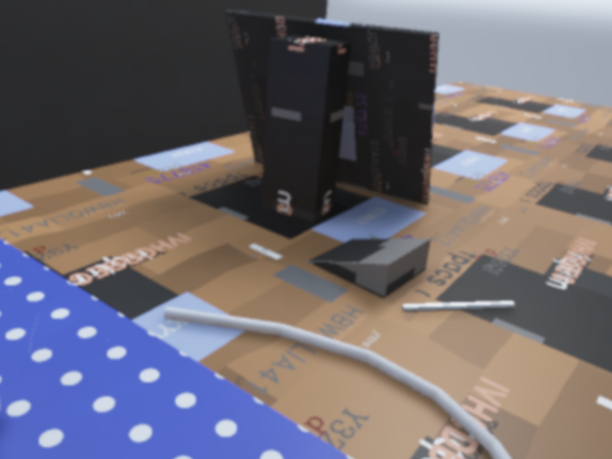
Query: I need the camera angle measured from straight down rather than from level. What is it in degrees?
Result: 65
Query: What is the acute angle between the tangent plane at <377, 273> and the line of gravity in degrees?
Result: 0
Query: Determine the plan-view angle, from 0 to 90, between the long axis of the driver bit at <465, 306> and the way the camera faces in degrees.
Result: 77
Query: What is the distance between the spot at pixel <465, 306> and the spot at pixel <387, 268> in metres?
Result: 0.047
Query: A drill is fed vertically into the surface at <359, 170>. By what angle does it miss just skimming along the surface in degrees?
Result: 22
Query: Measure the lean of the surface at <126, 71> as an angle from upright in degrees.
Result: 0
